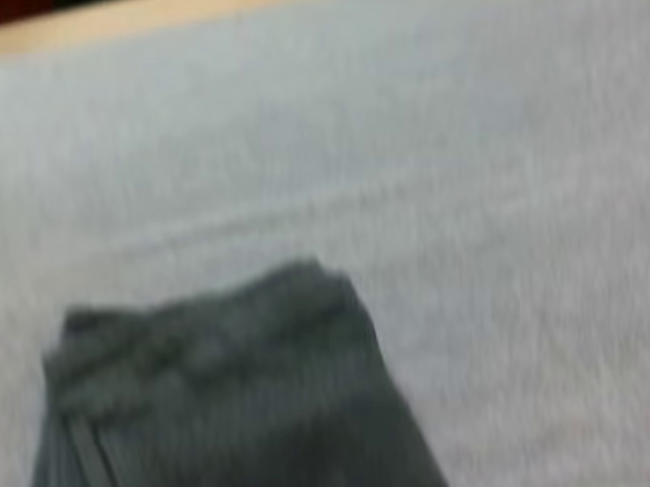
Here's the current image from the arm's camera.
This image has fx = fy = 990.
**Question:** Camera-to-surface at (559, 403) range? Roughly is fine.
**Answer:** 0.43 m.

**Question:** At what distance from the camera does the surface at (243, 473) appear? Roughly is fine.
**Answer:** 0.41 m.

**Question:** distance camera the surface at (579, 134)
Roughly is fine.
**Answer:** 0.56 m.

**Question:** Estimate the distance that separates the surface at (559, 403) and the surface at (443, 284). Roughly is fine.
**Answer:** 0.09 m.

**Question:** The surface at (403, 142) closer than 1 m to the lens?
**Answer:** Yes.

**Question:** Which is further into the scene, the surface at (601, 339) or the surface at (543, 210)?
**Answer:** The surface at (543, 210).

